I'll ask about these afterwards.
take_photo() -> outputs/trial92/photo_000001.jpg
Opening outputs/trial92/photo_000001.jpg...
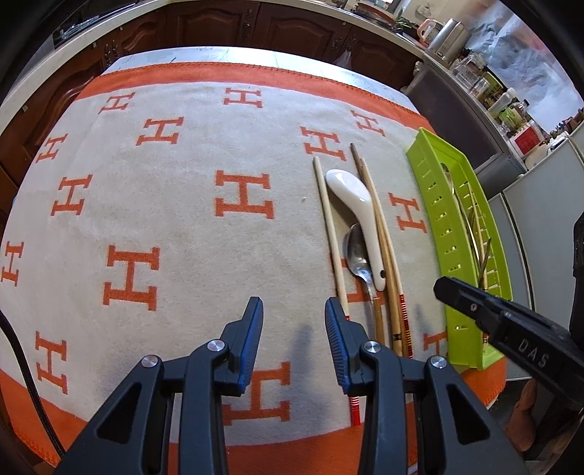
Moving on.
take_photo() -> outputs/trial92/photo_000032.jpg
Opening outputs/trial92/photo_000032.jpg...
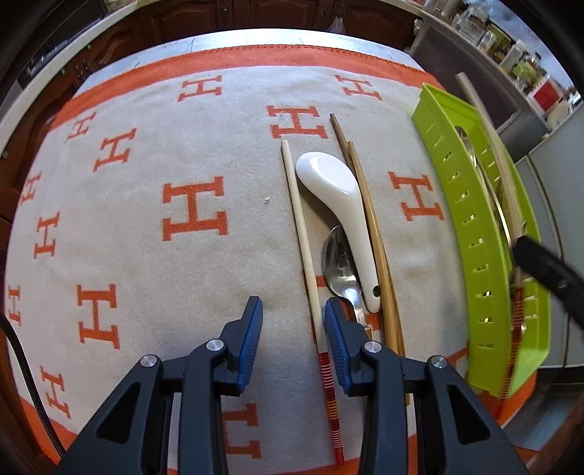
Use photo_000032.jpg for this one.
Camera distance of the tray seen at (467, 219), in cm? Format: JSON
{"value_cm": 14.3}

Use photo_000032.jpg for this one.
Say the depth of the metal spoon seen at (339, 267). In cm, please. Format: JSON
{"value_cm": 13.6}

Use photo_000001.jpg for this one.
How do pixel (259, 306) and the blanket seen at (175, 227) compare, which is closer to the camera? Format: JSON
{"value": "pixel (259, 306)"}

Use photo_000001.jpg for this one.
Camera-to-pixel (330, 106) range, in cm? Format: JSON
{"value_cm": 26.6}

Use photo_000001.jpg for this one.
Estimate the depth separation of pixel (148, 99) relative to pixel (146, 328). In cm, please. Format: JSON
{"value_cm": 7.1}

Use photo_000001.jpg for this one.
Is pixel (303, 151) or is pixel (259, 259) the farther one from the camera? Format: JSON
{"value": "pixel (303, 151)"}

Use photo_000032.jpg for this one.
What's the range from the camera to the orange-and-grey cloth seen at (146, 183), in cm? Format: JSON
{"value_cm": 14.5}

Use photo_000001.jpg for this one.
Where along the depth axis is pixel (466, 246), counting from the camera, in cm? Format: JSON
{"value_cm": 17.4}

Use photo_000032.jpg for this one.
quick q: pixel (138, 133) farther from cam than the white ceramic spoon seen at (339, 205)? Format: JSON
{"value": true}

